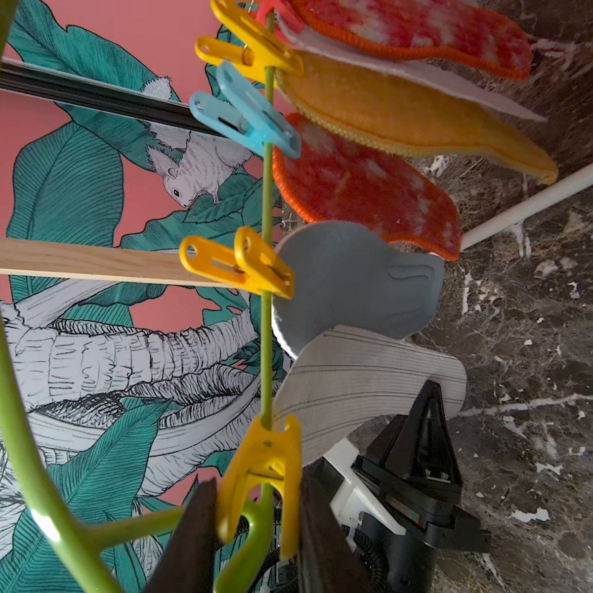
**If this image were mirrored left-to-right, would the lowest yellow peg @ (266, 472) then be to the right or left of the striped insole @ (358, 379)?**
Right

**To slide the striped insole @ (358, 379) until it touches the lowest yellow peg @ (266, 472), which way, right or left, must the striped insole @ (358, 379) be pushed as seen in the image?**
Left

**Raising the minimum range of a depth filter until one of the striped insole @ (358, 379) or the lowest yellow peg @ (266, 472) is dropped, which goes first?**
The lowest yellow peg

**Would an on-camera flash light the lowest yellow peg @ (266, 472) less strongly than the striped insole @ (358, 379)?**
No

